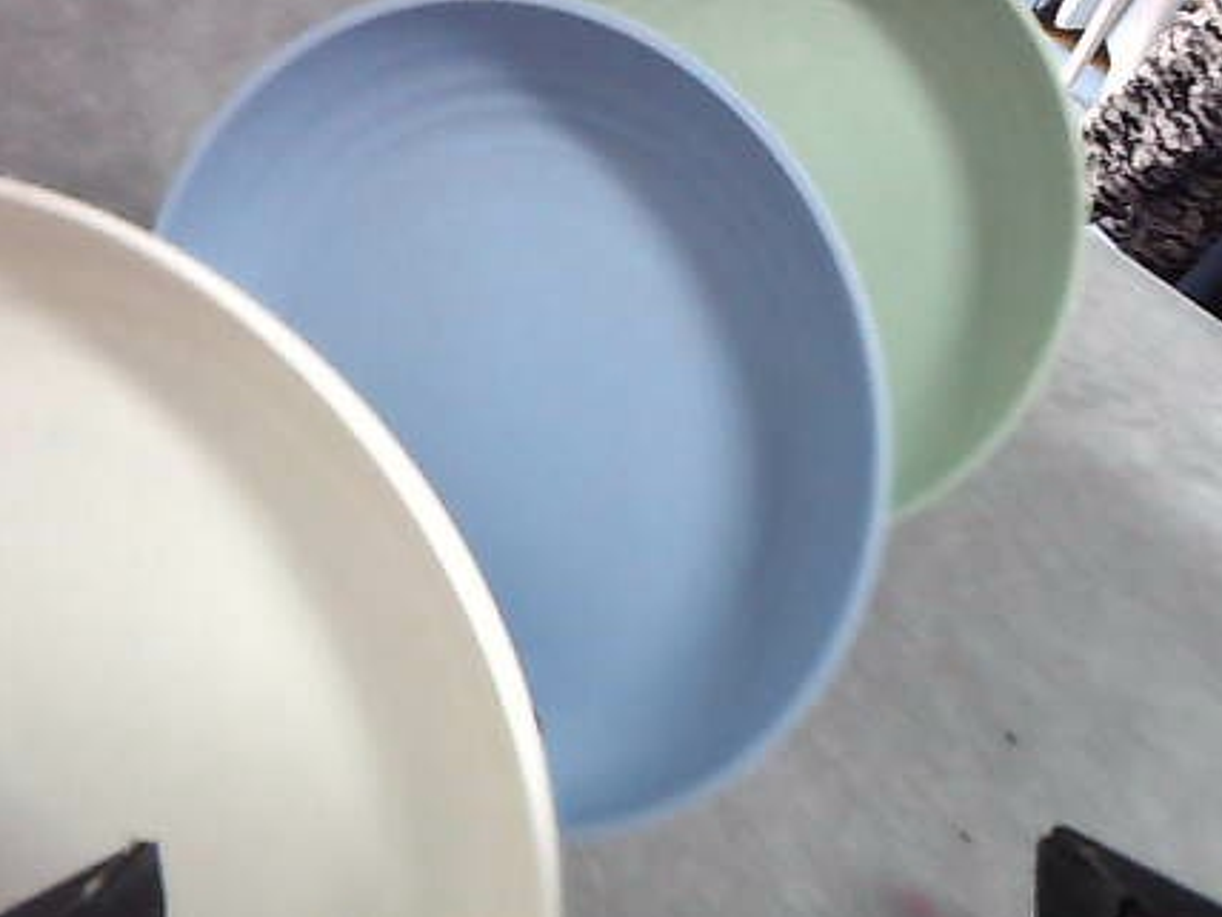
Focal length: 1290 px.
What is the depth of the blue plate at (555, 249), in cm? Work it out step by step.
Real size ≈ 19.1 cm
Edges: (354, 16), (815, 687)
Size in the image = √((815 - 354)² + (687 - 16)²) = 814 px
Depth = focal length × real size / size in the image = 1290 × 19.1 / 814 = 30.3 cm
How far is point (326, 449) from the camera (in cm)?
19.9
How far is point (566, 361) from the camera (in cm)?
32.4
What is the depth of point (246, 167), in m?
0.329
